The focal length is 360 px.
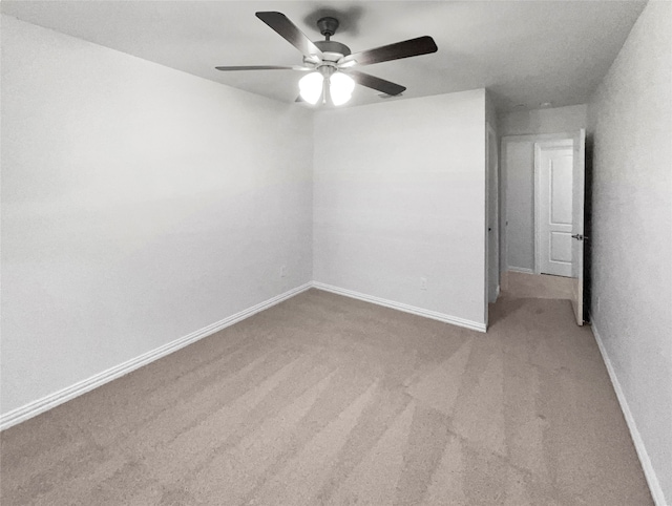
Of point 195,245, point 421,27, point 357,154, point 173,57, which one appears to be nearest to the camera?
point 421,27

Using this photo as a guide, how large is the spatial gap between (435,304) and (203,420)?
2535 mm

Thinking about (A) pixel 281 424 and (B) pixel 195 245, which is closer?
(A) pixel 281 424

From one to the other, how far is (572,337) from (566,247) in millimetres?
2616

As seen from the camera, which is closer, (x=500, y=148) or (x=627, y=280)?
(x=627, y=280)

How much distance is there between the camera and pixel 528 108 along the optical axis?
13.9ft

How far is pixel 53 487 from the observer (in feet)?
5.52

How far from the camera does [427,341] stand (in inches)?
127

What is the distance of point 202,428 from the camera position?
6.81 ft

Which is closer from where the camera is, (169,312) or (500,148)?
(169,312)

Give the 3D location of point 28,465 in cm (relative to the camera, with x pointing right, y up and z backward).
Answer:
(-157, -109, -182)

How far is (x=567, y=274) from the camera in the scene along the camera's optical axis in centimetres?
530

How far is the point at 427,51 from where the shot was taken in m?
1.59

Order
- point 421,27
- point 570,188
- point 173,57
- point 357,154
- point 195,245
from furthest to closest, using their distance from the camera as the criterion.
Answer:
point 570,188 → point 357,154 → point 195,245 → point 173,57 → point 421,27

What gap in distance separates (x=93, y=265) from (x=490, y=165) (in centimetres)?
379

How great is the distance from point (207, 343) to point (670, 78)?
3.45 metres

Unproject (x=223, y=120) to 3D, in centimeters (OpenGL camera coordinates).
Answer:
(-105, 124, -332)

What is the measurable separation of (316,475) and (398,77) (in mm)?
2898

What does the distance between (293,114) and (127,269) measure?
8.26ft

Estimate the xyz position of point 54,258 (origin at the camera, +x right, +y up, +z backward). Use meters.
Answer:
(-1.79, -0.04, -2.26)

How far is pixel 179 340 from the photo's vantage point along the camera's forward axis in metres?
3.08

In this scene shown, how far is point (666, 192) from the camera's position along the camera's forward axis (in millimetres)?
1578

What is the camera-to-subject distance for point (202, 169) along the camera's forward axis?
3.18 meters
